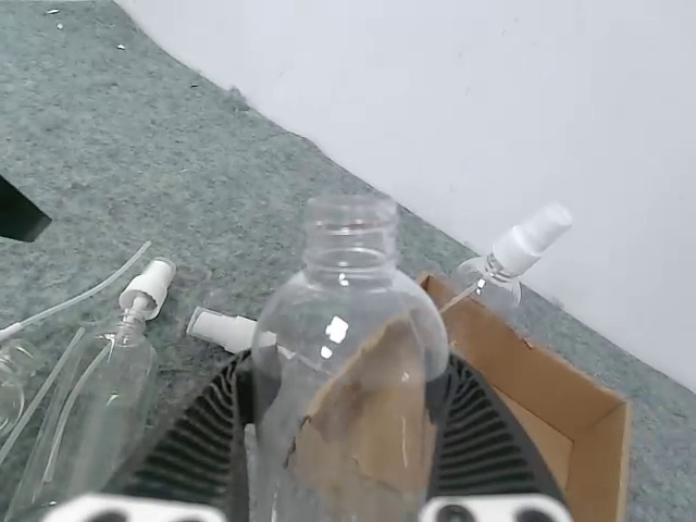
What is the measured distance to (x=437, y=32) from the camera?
1.373ft

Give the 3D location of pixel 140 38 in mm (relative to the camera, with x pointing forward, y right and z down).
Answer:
(578, -255, -262)

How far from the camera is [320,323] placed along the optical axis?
0.380 feet

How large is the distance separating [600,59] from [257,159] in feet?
0.981

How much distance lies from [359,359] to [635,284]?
38.8 cm

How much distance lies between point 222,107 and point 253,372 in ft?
1.501

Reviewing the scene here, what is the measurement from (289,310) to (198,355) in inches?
7.54

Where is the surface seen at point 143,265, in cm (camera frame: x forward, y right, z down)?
(32.9, -14.4, 0.3)

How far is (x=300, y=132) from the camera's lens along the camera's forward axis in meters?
0.527

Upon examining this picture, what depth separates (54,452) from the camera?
0.745 feet

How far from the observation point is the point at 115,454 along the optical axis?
235 mm

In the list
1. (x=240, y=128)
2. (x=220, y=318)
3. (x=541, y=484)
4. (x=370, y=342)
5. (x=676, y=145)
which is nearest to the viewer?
(x=541, y=484)

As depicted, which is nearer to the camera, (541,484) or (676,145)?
(541,484)

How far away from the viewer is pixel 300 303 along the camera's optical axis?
12.1cm

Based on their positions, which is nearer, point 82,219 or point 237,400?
point 237,400

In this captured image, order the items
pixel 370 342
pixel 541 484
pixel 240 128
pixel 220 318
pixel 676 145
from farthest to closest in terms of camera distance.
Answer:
pixel 240 128
pixel 676 145
pixel 220 318
pixel 370 342
pixel 541 484

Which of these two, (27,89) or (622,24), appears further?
(27,89)

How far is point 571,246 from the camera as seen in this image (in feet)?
1.423

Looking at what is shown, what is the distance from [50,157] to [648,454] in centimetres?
49.3

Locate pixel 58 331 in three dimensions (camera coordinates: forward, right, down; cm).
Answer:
(27.3, -16.7, 3.8)

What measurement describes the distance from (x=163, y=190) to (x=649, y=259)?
1.307 ft

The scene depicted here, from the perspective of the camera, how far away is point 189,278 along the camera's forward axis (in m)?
0.331

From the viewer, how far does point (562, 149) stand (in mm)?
406
